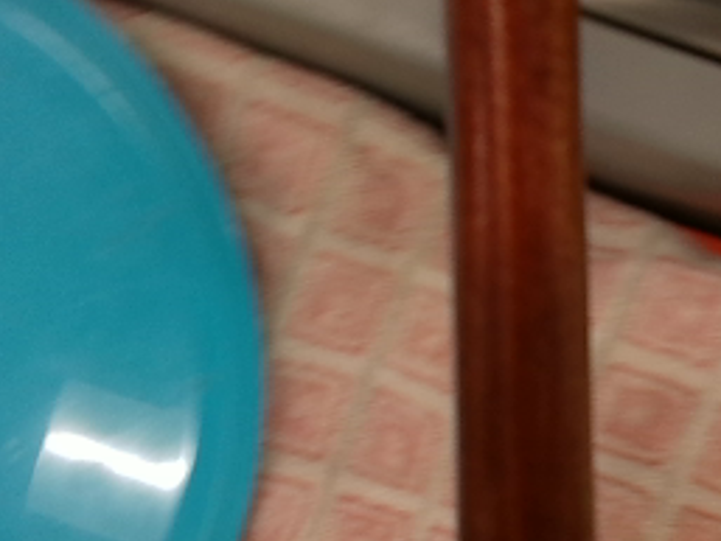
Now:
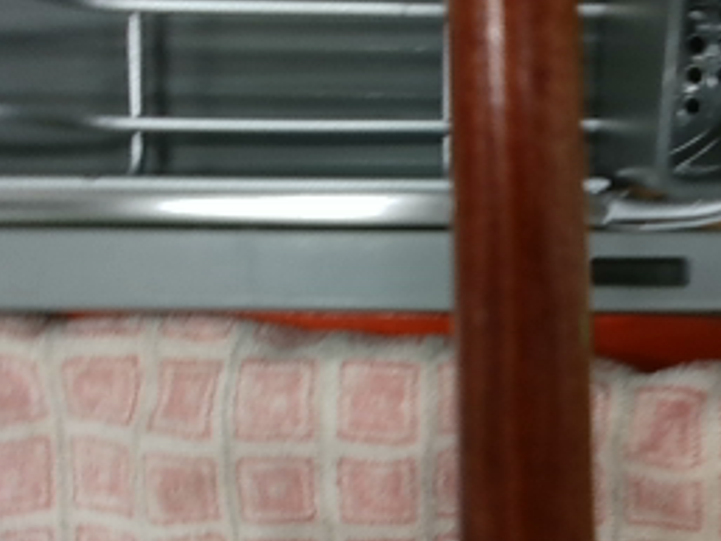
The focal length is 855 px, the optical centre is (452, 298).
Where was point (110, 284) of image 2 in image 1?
[605, 94]
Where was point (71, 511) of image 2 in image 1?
[379, 365]
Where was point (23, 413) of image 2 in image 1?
[381, 233]
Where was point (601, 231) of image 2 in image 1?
out of view
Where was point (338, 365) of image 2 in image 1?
out of view
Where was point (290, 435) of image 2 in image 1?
[687, 357]
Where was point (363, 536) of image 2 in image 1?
[713, 511]
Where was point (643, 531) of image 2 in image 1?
out of view
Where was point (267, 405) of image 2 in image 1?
[674, 312]
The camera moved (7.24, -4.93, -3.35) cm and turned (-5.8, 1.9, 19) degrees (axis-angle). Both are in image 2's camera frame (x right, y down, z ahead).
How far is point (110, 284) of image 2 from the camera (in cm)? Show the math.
Same point in image 1: (605, 94)
Lens distortion: small
Without the rotation = (605, 94) rotated by (5.8, -1.9, -19) degrees = (490, -33)
Shift in x = 490 - 110 = 380 px
Pixels from centre = 490 - 452 = 38 px
Depth = (focal length * move right - pixels from centre * move ahead) / shift = (855 * 7.24 - 38 * (-3.35)) / 380 = (6190.2 - (-127.3)) / 380 = 6317.5 / 380 = 16.6 cm
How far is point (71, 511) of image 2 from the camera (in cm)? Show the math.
Same point in image 1: (379, 365)
Lens distortion: small
Without the rotation = (379, 365) rotated by (5.8, -1.9, -19) degrees = (363, 305)
Shift in x = 363 - 71 = 292 px
Pixels from centre = 363 - 452 = -89 px
Depth = (focal length * move right - pixels from centre * move ahead) / shift = (855 * 7.24 - (-89) * (-3.35)) / 292 = (6190.2 - 298.15) / 292 = 5892.05 / 292 = 20.2 cm
